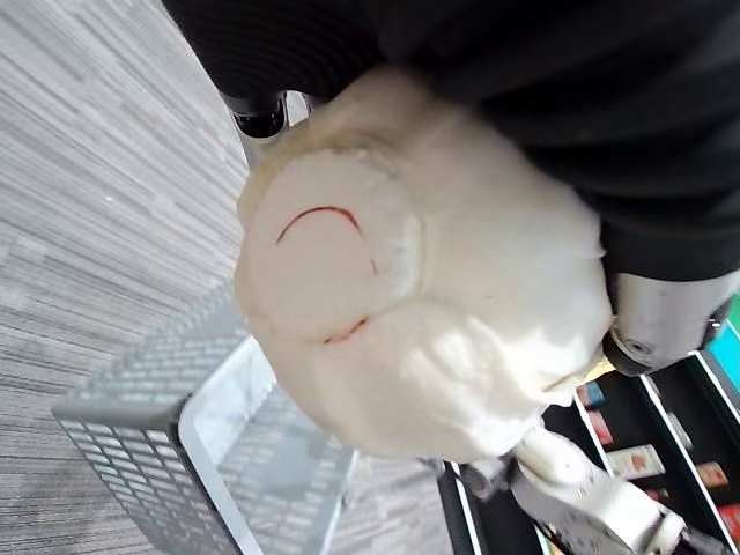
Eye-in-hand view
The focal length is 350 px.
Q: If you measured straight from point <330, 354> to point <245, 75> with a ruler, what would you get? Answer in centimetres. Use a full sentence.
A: The distance from point <330, 354> to point <245, 75> is 7 cm.
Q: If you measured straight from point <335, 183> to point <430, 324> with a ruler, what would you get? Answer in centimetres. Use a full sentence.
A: The distance from point <335, 183> to point <430, 324> is 4 cm.
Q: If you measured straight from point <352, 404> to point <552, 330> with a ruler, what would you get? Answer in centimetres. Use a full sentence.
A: The distance from point <352, 404> to point <552, 330> is 5 cm.
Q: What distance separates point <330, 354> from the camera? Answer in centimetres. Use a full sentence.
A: In this image, the depth of point <330, 354> is roughly 9 cm.
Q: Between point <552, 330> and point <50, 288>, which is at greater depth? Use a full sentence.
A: Between point <552, 330> and point <50, 288>, the greater distance from the camera belongs to point <50, 288>.
